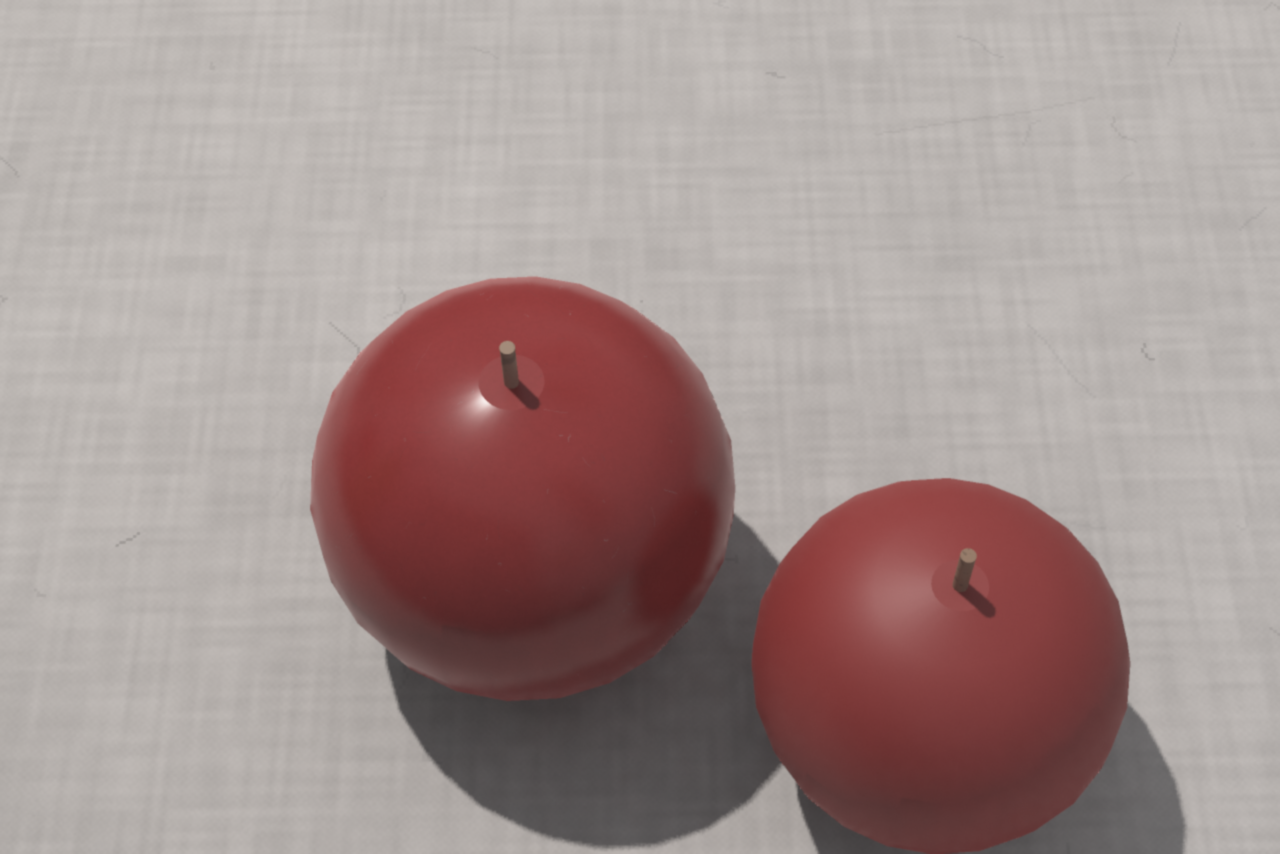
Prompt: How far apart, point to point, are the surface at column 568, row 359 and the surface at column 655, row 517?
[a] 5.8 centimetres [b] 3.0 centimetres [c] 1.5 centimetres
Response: [b]

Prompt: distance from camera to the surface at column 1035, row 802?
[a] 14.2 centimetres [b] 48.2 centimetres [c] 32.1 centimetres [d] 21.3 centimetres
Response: [c]

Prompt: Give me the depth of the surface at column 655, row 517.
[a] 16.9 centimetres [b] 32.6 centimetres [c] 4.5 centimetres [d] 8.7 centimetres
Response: [b]

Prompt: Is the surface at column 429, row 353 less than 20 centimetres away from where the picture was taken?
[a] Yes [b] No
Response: [b]

